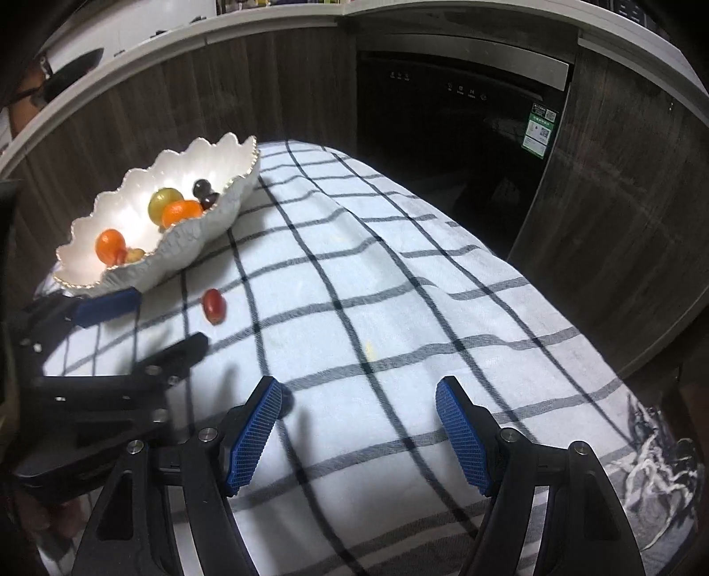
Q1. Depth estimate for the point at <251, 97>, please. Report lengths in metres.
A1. approximately 0.525 metres

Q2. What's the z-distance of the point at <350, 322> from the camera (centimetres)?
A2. approximately 18.6 centimetres

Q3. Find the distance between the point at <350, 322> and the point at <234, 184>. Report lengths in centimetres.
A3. approximately 14.8 centimetres

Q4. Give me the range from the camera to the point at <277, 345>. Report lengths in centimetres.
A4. approximately 17.7 centimetres

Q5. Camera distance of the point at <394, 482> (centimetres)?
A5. approximately 12.2 centimetres

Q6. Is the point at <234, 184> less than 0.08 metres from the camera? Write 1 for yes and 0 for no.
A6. 0

